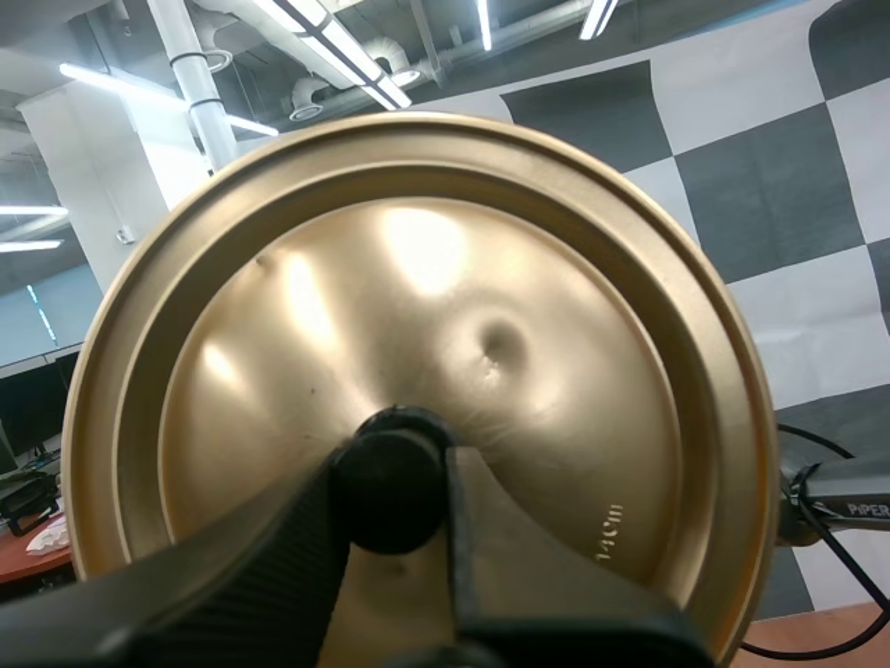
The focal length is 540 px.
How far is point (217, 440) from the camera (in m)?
0.152
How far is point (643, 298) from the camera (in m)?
0.145
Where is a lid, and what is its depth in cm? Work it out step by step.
Pixel: (465, 270)
Endpoints: (95, 323), (771, 412)
Apparent size = √((771 - 95)² + (412 - 323)²) = 682 px
Actual size ≈ 18.1 cm
Depth = focal length · actual size / apparent size = 540 · 18.1 / 682 = 14.3 cm
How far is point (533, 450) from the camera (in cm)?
14.6
